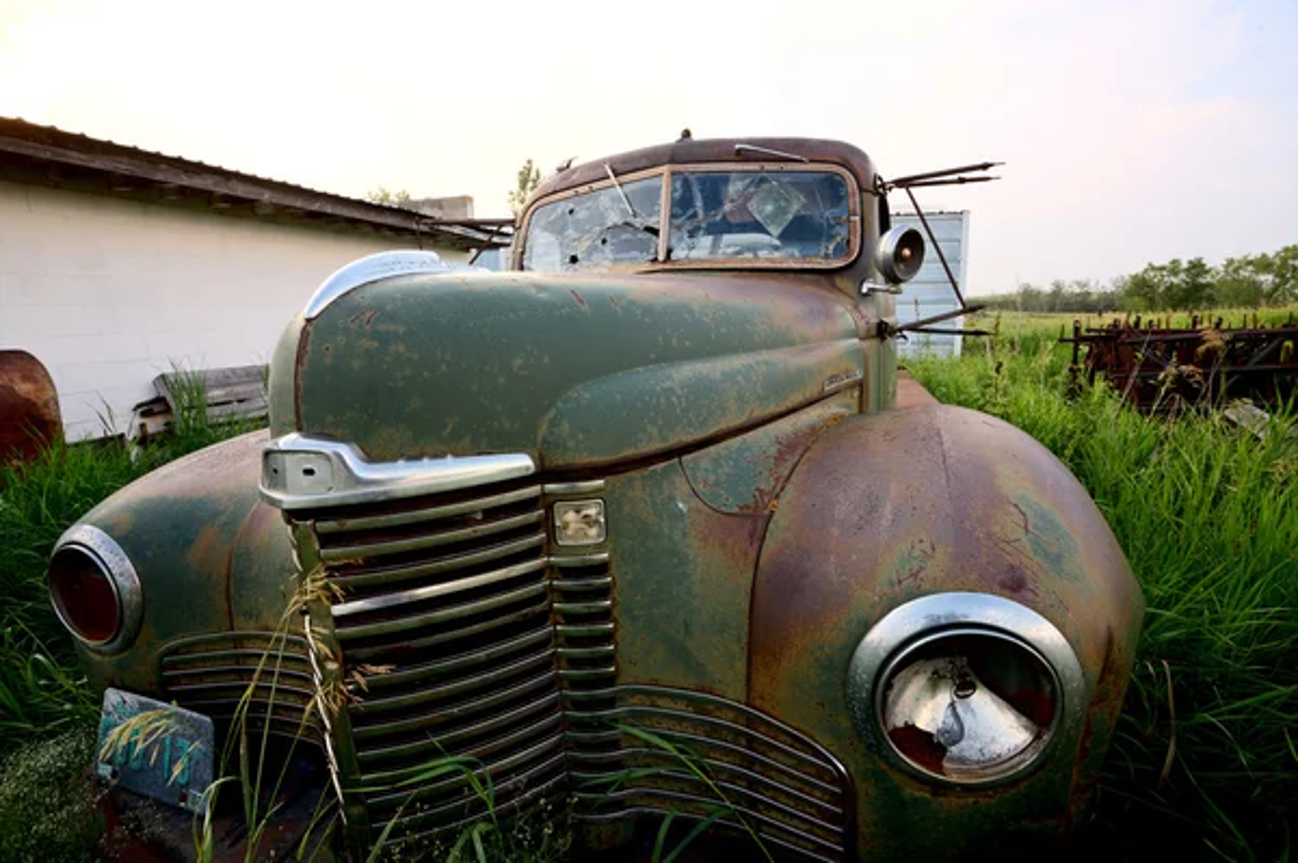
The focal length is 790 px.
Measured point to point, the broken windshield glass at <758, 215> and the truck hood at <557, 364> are 1.25 metres apart.
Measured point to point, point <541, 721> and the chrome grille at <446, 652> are 0.22 metres apart.
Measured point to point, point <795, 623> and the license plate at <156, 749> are 1.26 metres apart.
